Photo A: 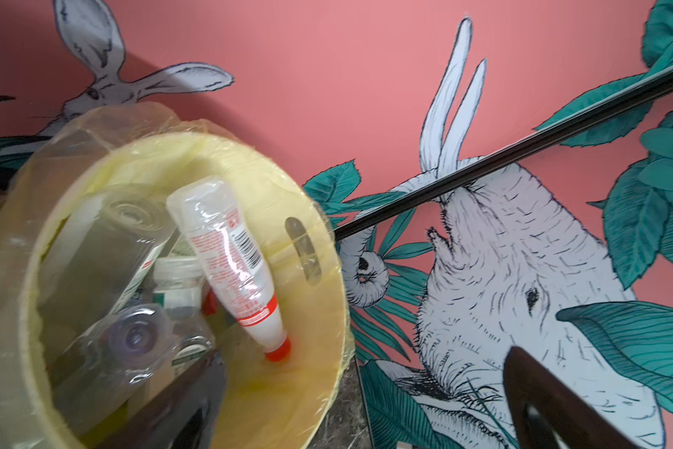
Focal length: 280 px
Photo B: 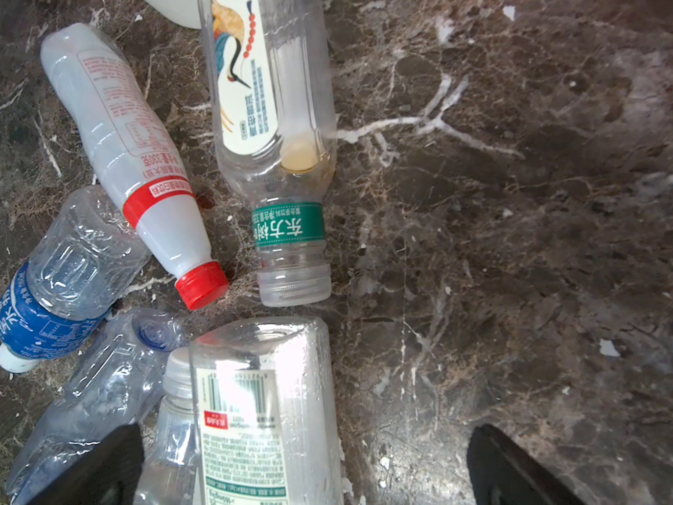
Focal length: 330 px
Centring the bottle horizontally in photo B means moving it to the right.
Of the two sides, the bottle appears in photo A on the left.
